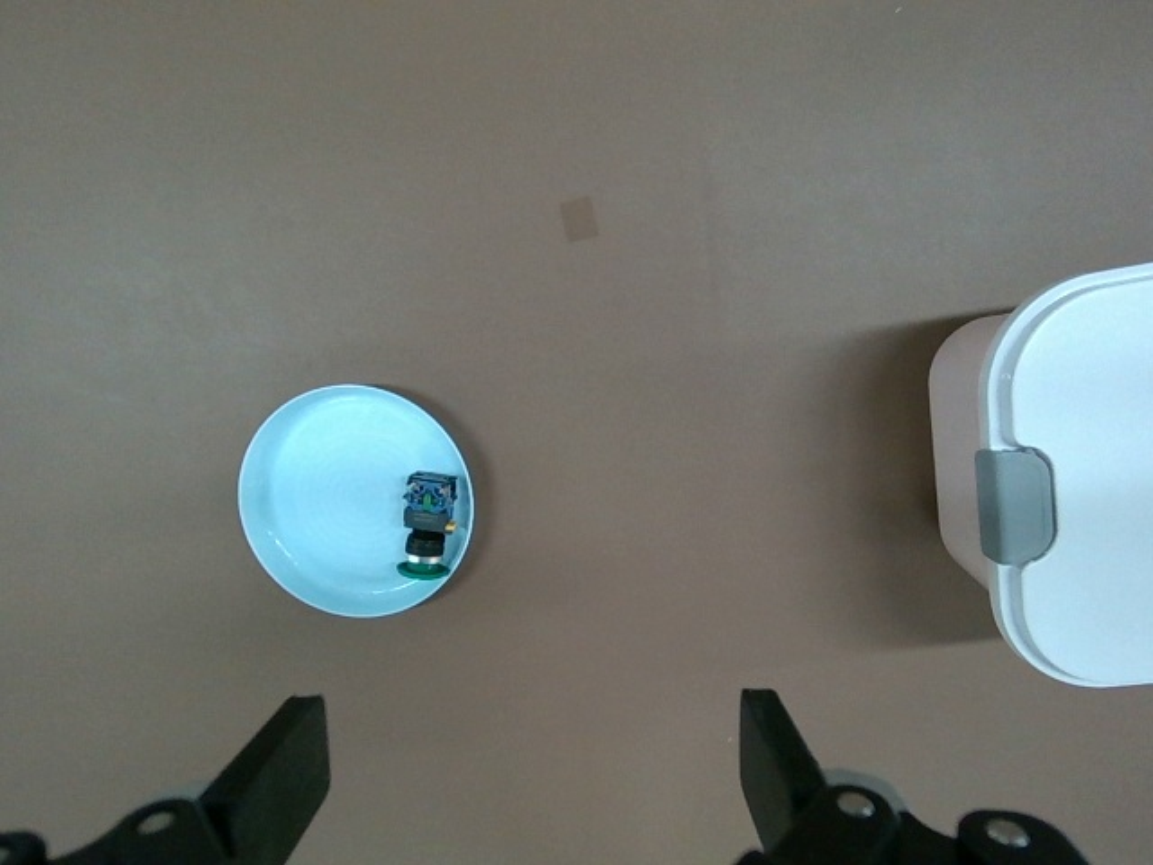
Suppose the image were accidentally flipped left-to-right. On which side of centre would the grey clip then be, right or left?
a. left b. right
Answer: a.
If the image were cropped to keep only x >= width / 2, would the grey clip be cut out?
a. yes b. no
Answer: b.
